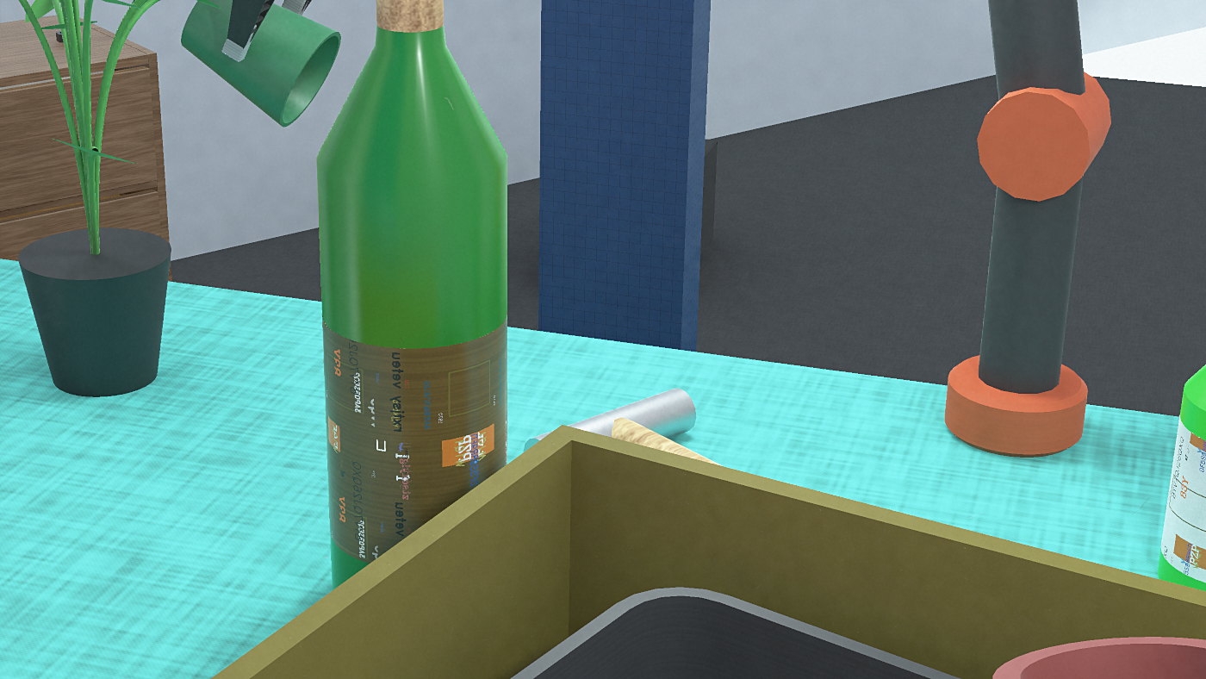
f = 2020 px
**Question:** How far off is the bottle at (410,290) from whoever took this picture?
(a) 440 millimeters
(b) 914 millimeters
**Answer:** (b)

**Question:** How far off is pixel (552,108) from whoever took this picture?
(a) 444 millimeters
(b) 817 millimeters
(c) 1503 millimeters
(d) 2764 millimeters
**Answer:** (d)

**Question:** How far off is pixel (498,154) from whoever took this picture?
(a) 2875 millimeters
(b) 1350 millimeters
(c) 1970 millimeters
(d) 925 millimeters
**Answer:** (d)

**Question:** How far off is the cup at (266,57) from whoever took this picture?
(a) 13497 millimeters
(b) 1301 millimeters
(c) 2837 millimeters
(d) 6188 millimeters
**Answer:** (b)

**Question:** How far off is pixel (990,346) from whoever took this picture?
(a) 1188 millimeters
(b) 727 millimeters
**Answer:** (a)

**Question:** How far off is pixel (1099,432) from whoever took this picture?
(a) 830 millimeters
(b) 1222 millimeters
**Answer:** (b)

**Question:** Distance of pixel (815,526) from the lens?
(a) 1570 millimeters
(b) 871 millimeters
(c) 2827 millimeters
(d) 5093 millimeters
**Answer:** (b)

